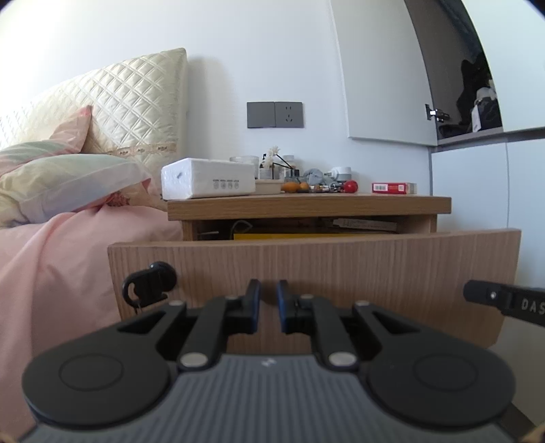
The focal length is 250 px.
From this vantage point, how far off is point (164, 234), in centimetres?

Its depth is about 47.0 centimetres.

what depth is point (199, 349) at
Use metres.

Maybe 0.064 metres.

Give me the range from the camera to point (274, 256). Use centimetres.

Somewhere near 16.2 centimetres.

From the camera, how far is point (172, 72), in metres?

Maybe 0.603 metres.

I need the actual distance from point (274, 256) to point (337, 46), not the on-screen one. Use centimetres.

Straight line: 85.3 centimetres.

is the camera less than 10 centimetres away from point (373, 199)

No.

